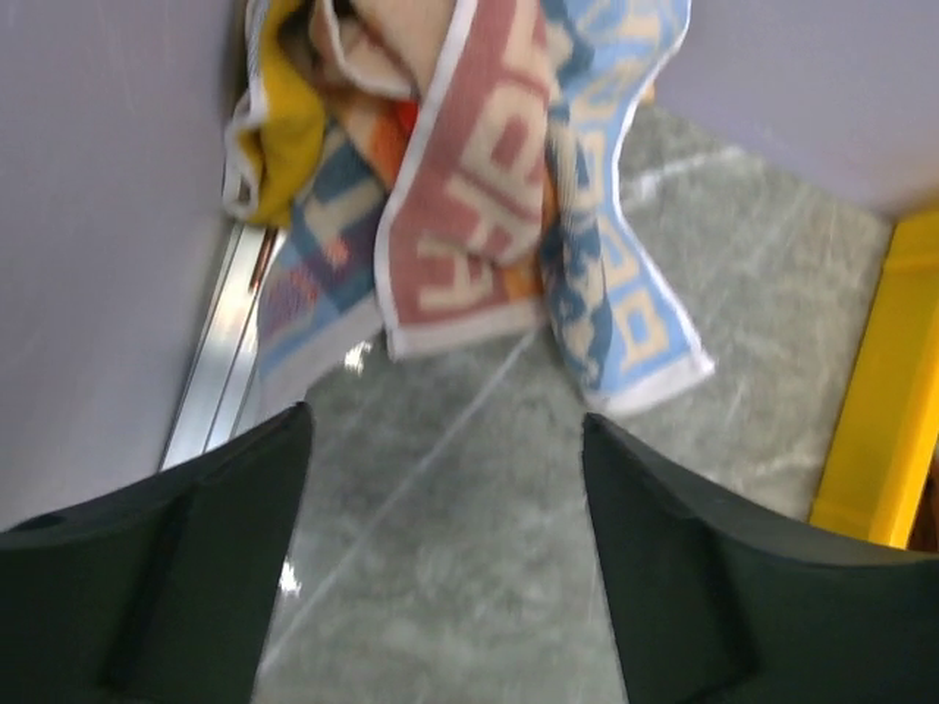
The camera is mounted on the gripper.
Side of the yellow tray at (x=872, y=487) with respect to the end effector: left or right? Right.
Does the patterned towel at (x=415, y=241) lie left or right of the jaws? Left.
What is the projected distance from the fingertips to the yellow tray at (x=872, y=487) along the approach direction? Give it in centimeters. 6.1 centimeters.
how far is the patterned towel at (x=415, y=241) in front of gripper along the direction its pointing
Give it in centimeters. 10.6 centimeters.
